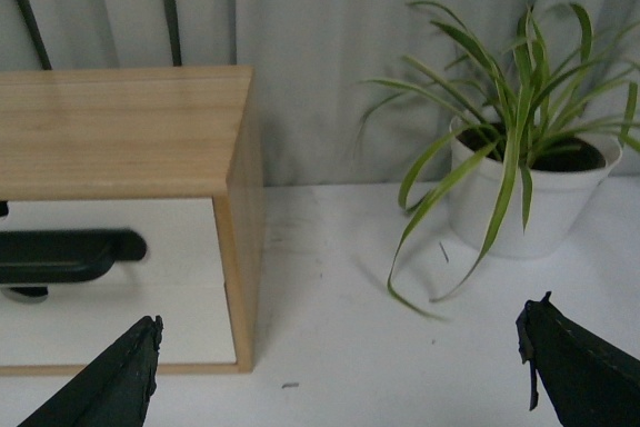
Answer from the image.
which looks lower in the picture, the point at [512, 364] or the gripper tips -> The point at [512, 364]
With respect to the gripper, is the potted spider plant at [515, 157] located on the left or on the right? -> Right
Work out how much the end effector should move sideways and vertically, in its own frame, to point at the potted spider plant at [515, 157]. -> Right by 21.4 centimetres and down by 9.2 centimetres
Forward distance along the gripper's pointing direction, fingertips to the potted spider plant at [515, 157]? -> Around 32.5 centimetres
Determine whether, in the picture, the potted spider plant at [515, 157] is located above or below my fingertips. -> Above
